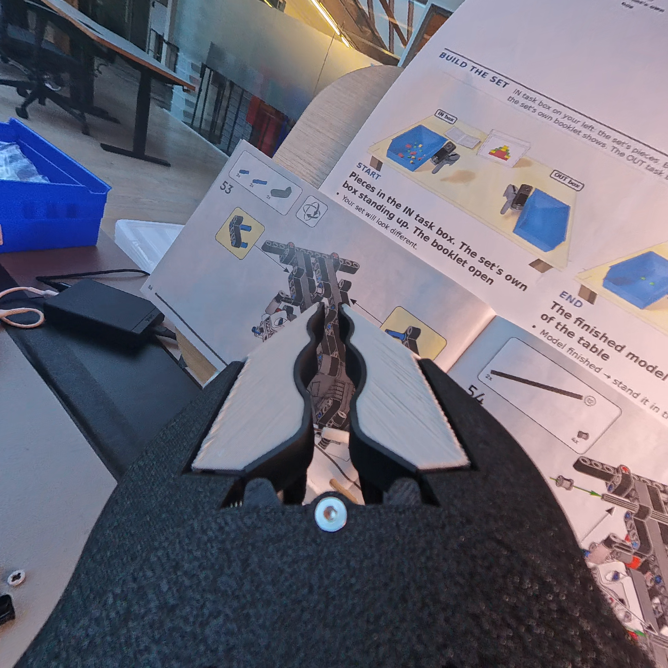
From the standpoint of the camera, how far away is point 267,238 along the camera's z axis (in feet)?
0.58

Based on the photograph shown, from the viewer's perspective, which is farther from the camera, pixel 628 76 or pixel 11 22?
pixel 11 22

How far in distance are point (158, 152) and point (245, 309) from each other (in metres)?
3.93

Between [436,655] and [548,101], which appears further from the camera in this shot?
[548,101]

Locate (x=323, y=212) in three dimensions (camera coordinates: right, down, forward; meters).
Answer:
(-0.006, -0.073, 0.169)

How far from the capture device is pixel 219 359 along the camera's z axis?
17.6cm

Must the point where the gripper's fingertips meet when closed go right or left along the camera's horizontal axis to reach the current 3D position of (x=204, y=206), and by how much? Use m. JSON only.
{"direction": "left", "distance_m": 0.088}

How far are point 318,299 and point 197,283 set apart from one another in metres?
0.09

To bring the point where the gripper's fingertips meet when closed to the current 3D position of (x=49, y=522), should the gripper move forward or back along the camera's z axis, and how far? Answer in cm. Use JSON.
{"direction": "forward", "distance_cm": 5.8}

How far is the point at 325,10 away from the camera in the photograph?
132.16 inches

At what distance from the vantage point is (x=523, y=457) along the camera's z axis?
0.07 meters

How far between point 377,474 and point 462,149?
0.566 ft

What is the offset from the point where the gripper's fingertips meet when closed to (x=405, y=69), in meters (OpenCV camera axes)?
(0.042, -0.142, 0.013)

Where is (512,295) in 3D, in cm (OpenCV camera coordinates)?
(9.3, -2.0, 14.5)

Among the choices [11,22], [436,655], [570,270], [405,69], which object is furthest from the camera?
[11,22]

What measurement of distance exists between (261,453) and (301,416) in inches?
0.55

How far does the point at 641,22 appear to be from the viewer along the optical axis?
0.488 ft

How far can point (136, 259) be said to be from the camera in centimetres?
89.8

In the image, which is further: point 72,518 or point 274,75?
point 274,75

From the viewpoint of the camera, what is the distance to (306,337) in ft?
0.35

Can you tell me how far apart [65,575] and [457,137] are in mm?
380

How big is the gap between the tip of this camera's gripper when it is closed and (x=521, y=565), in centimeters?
12.3

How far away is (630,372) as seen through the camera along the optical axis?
131mm

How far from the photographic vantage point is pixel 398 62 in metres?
3.09

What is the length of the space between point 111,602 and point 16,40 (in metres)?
3.57

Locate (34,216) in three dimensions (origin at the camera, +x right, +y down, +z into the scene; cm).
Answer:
(-39.1, -15.4, 36.6)

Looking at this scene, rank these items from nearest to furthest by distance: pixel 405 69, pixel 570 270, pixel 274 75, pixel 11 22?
pixel 570 270, pixel 405 69, pixel 11 22, pixel 274 75
